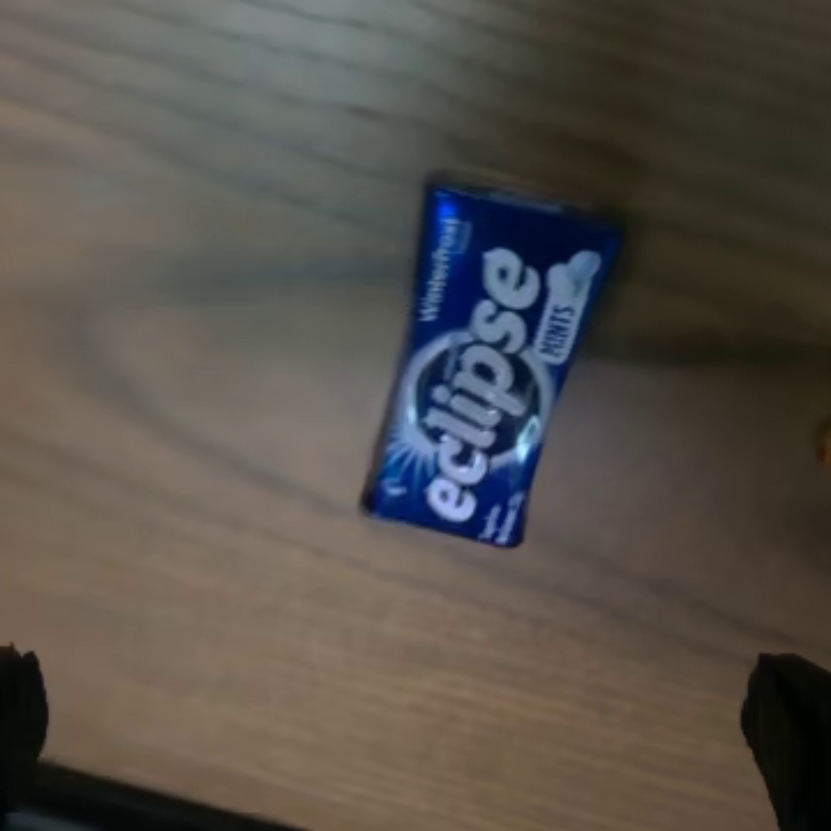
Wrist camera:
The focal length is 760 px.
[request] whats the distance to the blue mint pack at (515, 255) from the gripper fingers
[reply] Approx. 87 mm.
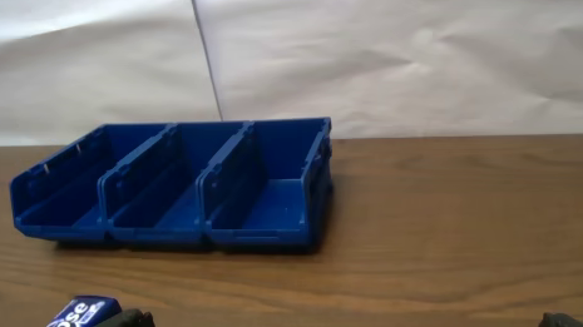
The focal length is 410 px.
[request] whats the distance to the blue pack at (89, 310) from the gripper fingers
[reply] Approx. 302 mm.
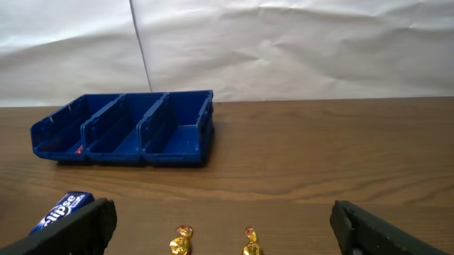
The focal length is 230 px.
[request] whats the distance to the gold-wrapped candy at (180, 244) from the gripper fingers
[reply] Approx. 200 mm.
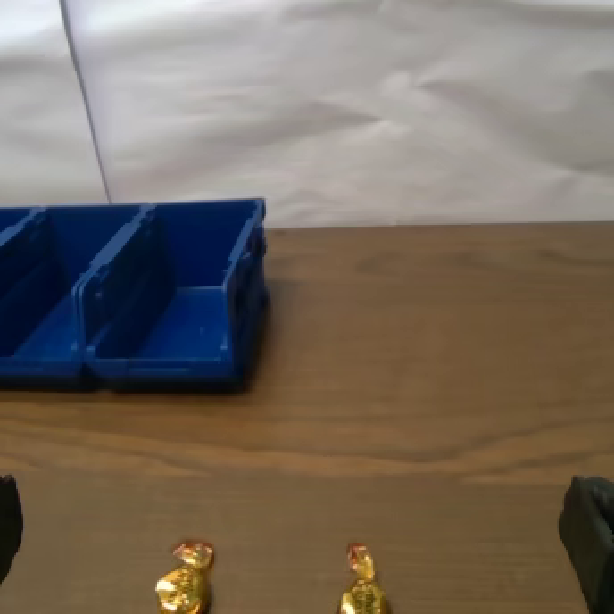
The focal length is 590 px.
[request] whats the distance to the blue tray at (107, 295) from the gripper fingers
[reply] Approx. 327 mm.
